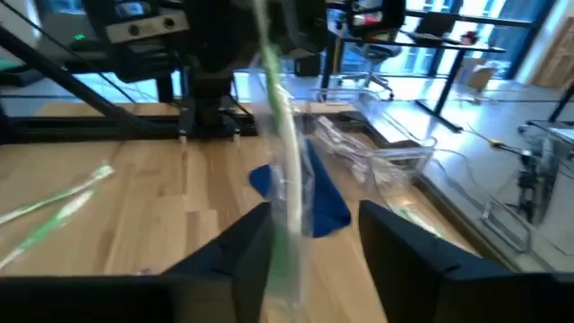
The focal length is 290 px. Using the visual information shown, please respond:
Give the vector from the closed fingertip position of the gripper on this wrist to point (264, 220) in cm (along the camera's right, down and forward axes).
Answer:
(-1.9, -0.1, -2.3)

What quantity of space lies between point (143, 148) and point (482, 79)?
456.6cm

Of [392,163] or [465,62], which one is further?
[465,62]

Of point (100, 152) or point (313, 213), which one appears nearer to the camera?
point (313, 213)

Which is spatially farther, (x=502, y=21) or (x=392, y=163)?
(x=502, y=21)

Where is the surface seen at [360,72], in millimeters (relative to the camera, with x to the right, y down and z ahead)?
(812, -1077, 3529)

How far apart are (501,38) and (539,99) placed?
1031 mm

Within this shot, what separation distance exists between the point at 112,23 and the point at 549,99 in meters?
5.54

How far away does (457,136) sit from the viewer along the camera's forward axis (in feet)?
9.10

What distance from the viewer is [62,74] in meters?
0.48

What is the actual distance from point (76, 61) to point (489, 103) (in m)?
4.24

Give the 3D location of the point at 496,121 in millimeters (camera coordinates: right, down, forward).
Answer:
(2235, -434, 3178)

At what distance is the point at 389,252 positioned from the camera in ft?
0.26

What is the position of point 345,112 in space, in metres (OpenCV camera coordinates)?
(0.134, -0.123, 0.742)

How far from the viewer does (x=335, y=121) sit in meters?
0.71

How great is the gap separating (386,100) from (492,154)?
126.7 cm

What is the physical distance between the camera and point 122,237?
0.37 m

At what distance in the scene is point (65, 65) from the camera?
0.76 meters

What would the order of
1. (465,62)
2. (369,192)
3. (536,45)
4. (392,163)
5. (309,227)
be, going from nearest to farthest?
(309,227) → (392,163) → (369,192) → (465,62) → (536,45)

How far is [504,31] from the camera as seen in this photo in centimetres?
418.8

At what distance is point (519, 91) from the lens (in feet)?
14.23

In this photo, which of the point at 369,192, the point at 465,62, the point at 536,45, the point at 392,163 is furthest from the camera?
the point at 536,45

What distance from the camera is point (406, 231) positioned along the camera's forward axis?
0.08m

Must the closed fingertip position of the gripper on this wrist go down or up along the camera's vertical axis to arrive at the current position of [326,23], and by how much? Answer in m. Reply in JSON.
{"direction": "up", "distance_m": 0.096}

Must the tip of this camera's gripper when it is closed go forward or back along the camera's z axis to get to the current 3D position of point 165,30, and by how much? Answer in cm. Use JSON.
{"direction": "forward", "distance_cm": 5.9}

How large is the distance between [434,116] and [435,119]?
10.8 cm

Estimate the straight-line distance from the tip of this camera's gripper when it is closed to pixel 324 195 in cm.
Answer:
37.4
